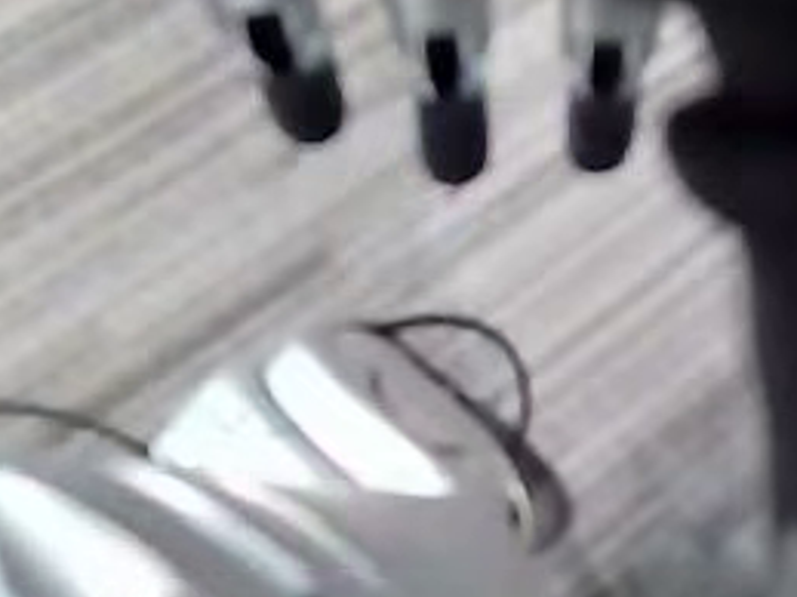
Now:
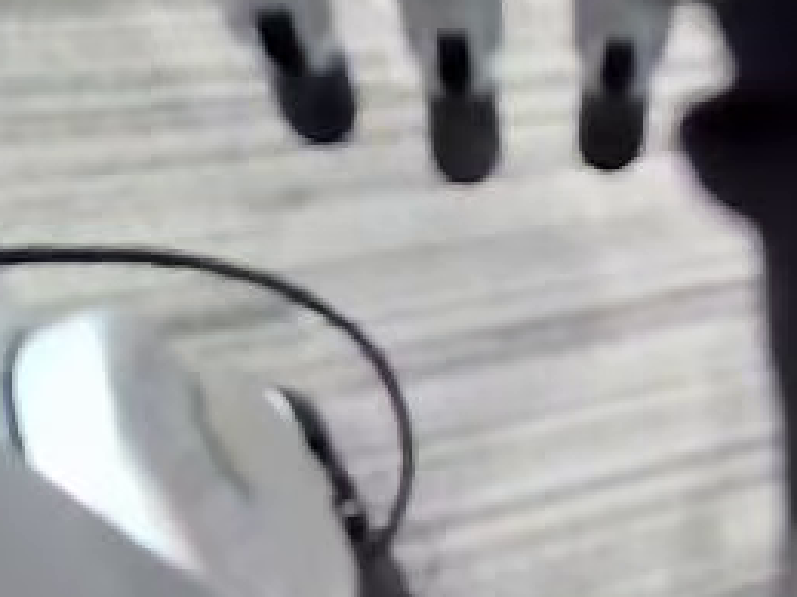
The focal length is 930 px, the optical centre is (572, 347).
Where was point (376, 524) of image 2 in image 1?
[474, 397]
